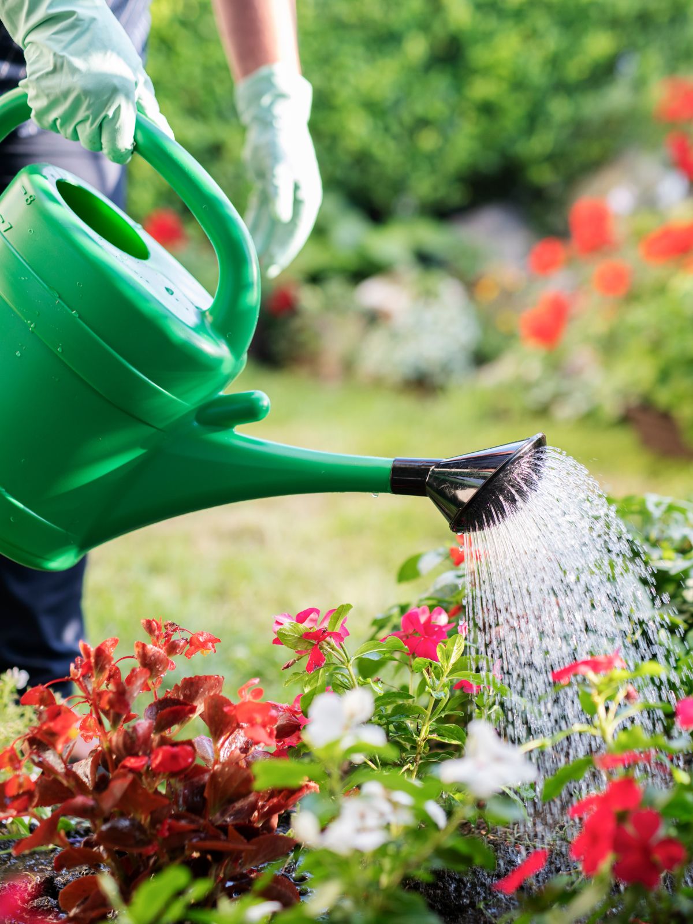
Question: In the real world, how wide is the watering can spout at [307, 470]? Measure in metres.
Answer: It's about 0.085 m across.

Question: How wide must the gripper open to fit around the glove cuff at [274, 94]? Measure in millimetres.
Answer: About 80 mm.

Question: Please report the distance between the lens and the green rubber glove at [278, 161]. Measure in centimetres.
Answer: Close to 141.3 cm.

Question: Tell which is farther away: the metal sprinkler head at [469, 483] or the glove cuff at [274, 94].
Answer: The glove cuff is the farther one.

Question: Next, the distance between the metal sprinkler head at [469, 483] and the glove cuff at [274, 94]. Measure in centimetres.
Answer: Somewhere around 61.1 cm.

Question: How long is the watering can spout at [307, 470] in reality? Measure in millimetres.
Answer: 315 mm.

